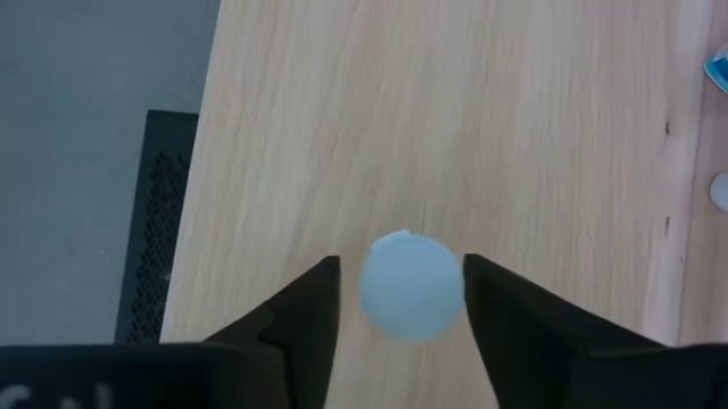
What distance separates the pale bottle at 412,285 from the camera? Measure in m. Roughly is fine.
0.09 metres
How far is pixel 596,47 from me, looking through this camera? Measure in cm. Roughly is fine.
15 centimetres
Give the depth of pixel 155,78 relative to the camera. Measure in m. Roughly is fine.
1.19 metres
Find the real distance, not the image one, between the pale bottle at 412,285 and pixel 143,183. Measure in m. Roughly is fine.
0.60 metres
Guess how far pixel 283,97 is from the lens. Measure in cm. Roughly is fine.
15 centimetres
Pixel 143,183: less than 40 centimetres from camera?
No
